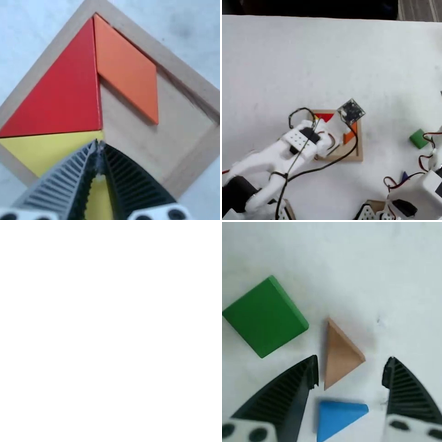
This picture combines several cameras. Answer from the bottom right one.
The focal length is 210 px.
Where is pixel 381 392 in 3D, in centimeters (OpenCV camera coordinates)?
(3.8, 4.6, 16.3)

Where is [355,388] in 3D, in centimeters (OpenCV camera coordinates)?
(1.7, 4.3, 16.0)

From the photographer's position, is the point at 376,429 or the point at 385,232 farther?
the point at 376,429

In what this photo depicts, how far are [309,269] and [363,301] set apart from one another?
39mm

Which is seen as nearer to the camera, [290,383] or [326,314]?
[290,383]

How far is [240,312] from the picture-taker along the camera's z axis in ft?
0.382

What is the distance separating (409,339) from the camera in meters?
0.147

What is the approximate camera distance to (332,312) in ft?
0.438

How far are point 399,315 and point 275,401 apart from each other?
9.4cm

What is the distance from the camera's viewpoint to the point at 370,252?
0.397 ft

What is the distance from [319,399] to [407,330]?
0.270ft

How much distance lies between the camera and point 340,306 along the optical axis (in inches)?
5.21

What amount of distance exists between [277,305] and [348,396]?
90 millimetres

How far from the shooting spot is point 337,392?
0.523 feet

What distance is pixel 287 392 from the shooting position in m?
0.096

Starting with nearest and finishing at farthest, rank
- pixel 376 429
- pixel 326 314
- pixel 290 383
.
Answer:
pixel 290 383 → pixel 326 314 → pixel 376 429

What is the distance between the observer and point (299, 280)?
0.404 feet

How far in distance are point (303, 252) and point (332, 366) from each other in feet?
0.249

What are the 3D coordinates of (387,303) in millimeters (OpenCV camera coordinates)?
(35, -18, 135)

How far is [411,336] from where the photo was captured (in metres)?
0.146

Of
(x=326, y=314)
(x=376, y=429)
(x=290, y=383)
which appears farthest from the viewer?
(x=376, y=429)

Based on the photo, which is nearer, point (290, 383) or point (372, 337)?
point (290, 383)

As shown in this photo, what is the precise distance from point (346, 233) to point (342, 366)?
0.083 m
